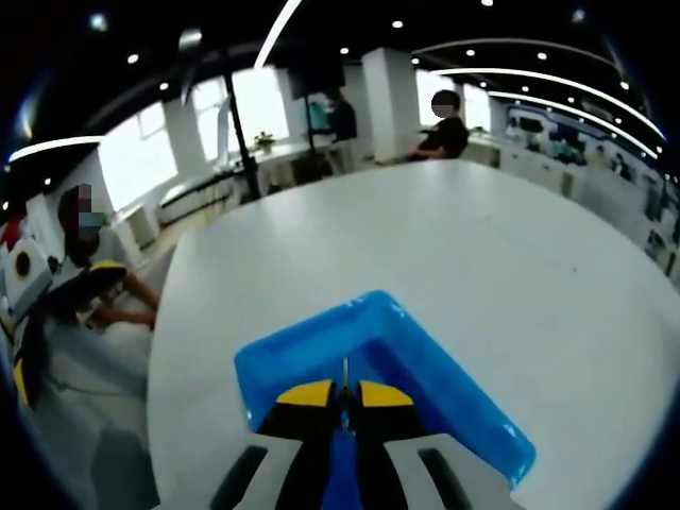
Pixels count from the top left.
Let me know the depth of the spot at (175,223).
Estimated at 3119 mm.
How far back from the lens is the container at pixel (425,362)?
That's 138 mm.
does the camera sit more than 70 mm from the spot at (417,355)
Yes
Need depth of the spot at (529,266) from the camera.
Around 245 mm.
